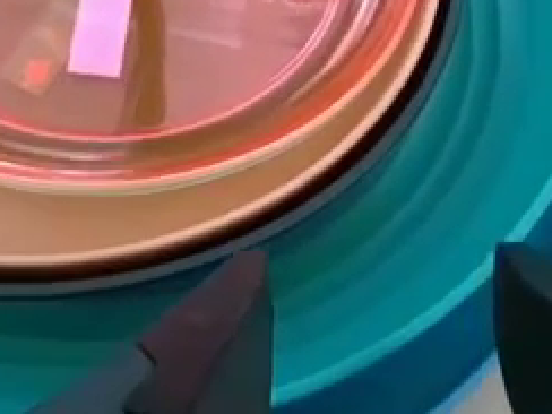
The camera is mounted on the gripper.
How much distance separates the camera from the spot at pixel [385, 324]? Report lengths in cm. 14.6 cm.
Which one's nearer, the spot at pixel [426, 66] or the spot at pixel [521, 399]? The spot at pixel [521, 399].
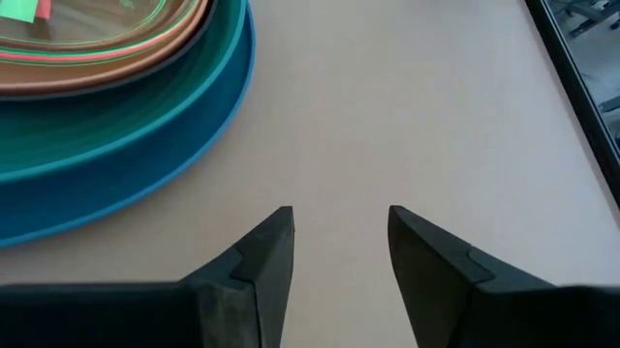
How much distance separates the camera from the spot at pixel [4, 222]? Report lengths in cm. 12.4 cm.
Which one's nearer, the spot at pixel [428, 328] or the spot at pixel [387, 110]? The spot at pixel [428, 328].
